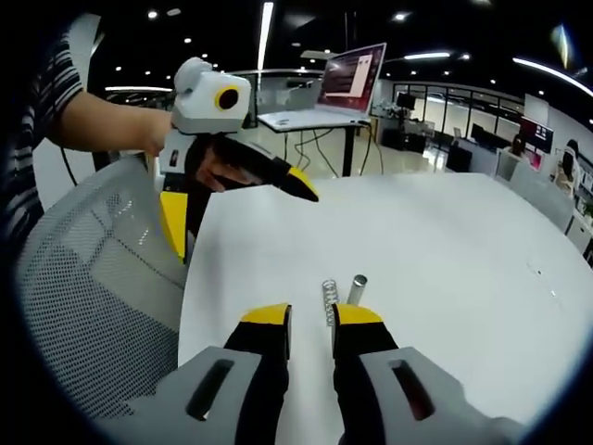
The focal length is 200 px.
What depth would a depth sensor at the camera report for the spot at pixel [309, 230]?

0.306 m

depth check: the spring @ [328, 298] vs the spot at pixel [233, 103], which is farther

The spring @ [328, 298]

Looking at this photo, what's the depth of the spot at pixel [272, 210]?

0.357 m

